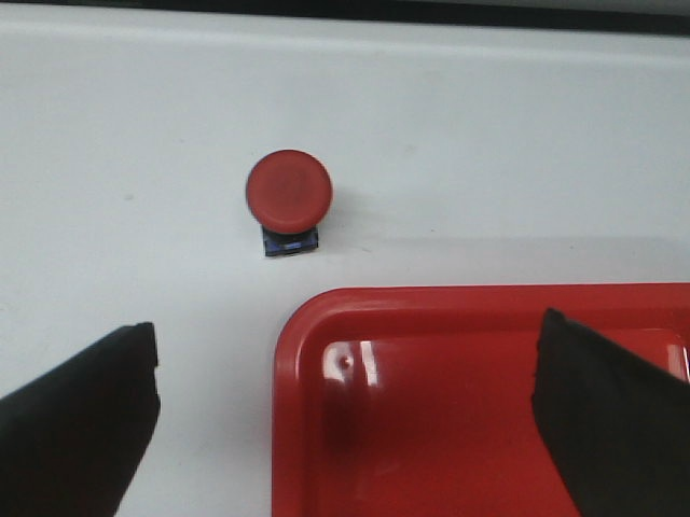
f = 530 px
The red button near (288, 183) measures 3.8 cm across.
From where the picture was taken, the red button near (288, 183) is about 23.7 cm away.
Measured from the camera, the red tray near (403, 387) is 29.5 cm away.
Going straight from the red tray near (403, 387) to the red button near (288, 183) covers 13.5 cm.
